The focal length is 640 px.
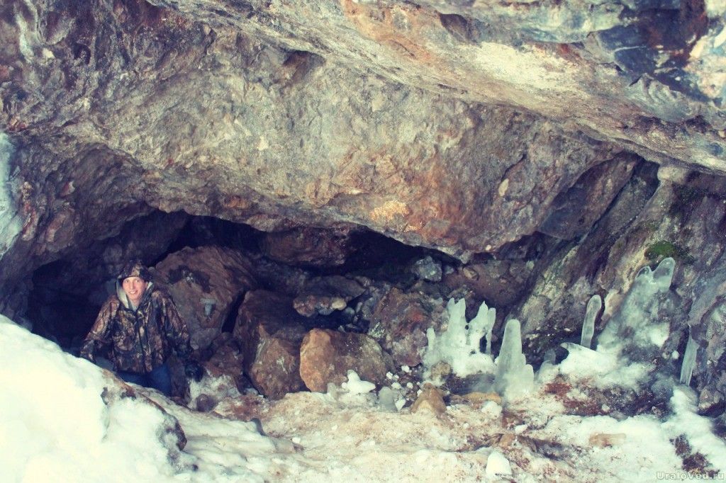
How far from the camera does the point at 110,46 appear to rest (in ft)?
12.6

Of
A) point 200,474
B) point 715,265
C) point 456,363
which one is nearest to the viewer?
point 200,474

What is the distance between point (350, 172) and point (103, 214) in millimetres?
2215

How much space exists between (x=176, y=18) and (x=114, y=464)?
8.53 ft

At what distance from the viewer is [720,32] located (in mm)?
2244

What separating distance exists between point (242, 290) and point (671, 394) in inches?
157

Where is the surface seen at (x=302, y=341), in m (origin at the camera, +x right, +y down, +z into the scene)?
(-0.52, 0.86, 5.50)

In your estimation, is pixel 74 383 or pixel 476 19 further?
pixel 74 383

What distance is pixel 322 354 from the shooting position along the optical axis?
5137 mm

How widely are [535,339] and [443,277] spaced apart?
1.32 m

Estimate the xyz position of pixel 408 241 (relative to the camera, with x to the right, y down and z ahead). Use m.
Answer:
(0.36, 0.00, 5.09)

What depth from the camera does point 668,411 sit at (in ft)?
12.9

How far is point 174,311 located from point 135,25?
2.16 m

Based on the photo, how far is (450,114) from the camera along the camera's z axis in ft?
13.9

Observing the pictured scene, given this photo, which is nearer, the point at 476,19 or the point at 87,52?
the point at 476,19

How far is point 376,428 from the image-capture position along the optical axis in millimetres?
4316

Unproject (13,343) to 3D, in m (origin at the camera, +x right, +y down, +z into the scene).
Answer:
(-2.01, 0.59, 3.68)

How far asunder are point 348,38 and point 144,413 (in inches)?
93.5

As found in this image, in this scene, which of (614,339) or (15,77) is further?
(614,339)

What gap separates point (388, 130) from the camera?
4.35 m

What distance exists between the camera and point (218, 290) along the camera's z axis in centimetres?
629

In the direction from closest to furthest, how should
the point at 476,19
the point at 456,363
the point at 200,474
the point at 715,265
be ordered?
1. the point at 476,19
2. the point at 200,474
3. the point at 715,265
4. the point at 456,363

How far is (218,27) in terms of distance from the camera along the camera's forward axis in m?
4.03
